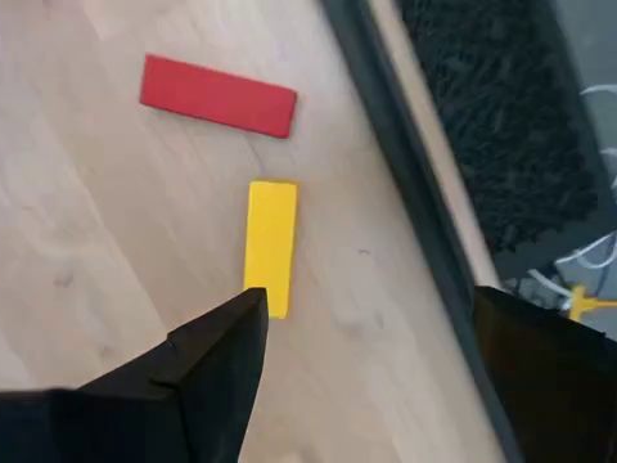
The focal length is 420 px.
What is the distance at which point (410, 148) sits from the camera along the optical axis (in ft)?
0.70

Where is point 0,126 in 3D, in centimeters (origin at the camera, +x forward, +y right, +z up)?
(23.7, -16.9, 5.8)

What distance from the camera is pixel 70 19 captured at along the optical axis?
0.22 m

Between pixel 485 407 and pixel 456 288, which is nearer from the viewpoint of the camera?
pixel 456 288

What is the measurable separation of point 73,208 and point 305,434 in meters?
0.20

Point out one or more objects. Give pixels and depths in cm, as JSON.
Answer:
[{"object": "red block", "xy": [217, 95], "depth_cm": 21.5}, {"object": "yellow block", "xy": [271, 245], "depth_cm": 23.0}]

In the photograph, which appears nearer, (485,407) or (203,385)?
(203,385)

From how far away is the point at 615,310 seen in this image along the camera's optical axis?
111.7cm

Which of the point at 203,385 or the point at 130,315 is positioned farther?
the point at 130,315

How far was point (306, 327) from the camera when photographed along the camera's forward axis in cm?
25.5

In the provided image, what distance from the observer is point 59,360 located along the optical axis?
268 millimetres

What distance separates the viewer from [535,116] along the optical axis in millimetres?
481

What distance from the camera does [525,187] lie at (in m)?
0.50

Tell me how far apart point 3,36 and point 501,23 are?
1.535ft

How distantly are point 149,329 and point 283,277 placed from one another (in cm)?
9.5

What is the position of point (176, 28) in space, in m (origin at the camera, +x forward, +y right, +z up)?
(0.221, -0.069, 0.106)

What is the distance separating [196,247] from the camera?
0.812ft

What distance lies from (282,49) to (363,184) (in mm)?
84
